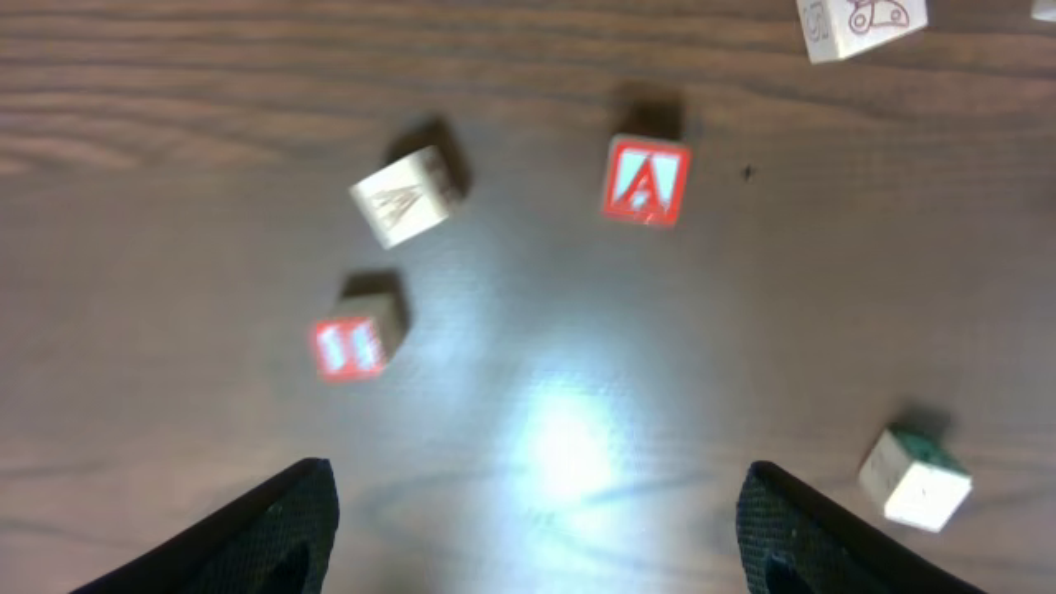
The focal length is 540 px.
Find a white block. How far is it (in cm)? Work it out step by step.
Position in the image: (405, 197)
Endpoints: (366, 218), (449, 176)
Apparent size = sqrt((449 - 366)^2 + (218 - 176)^2) = 93 px
True size: about 4.0 cm
Depth = focal length * true size / apparent size = 540 * 4.0 / 93 = 23.2 cm
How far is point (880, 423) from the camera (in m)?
0.273
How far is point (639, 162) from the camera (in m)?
0.210
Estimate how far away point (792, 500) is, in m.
0.078
